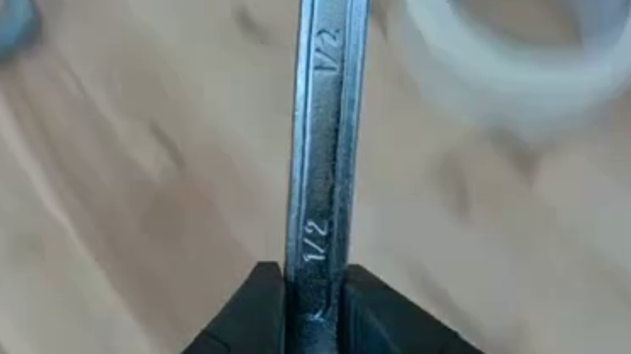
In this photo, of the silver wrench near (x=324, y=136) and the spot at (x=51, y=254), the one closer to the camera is the silver wrench near (x=324, y=136).
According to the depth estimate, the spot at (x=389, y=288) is 9.3 centimetres from the camera.
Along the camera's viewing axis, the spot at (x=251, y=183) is 24.1 centimetres out.
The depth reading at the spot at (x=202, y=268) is 22.5 centimetres.
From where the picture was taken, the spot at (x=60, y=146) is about 24.0 centimetres away.
